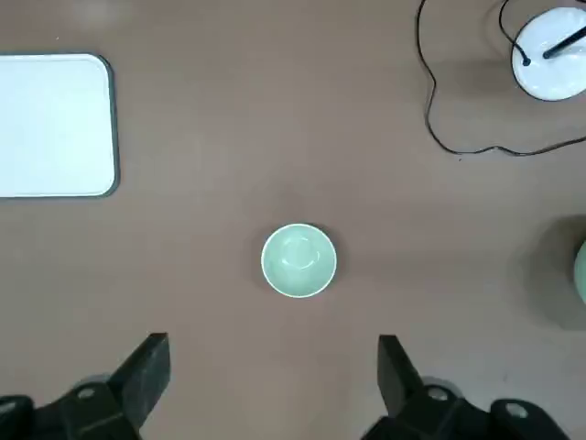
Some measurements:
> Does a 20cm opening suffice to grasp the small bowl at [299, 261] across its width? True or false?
True.
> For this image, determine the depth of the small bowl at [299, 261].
0.612m.
